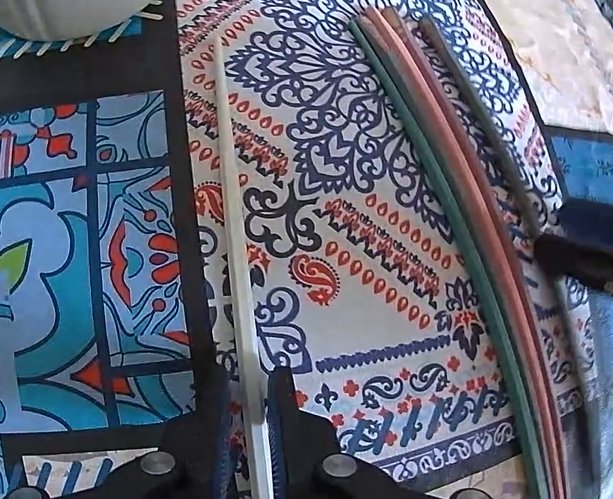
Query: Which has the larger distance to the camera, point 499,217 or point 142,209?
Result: point 499,217
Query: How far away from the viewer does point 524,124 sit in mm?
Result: 189
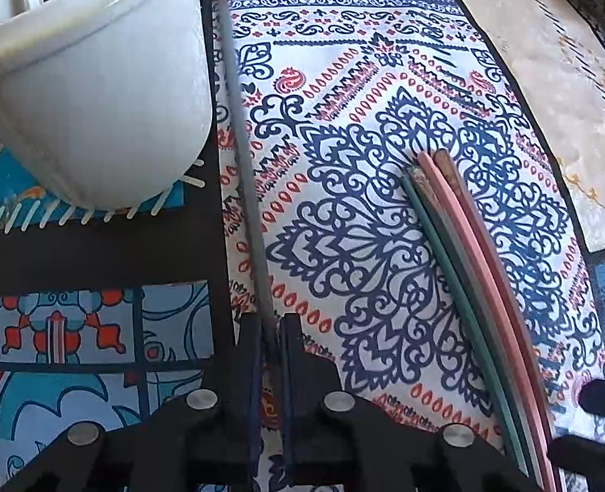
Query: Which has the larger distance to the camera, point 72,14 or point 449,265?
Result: point 449,265
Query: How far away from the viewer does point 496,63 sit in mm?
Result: 195
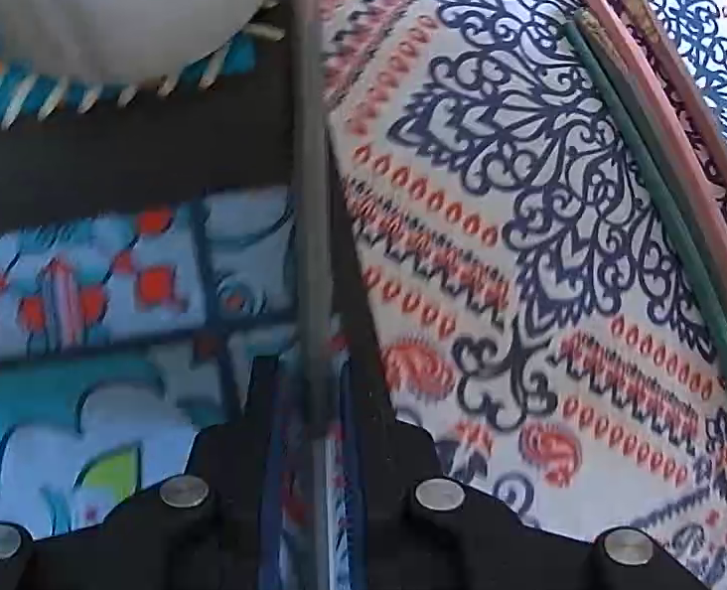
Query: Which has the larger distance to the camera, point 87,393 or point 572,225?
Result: point 572,225
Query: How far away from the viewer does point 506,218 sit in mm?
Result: 146
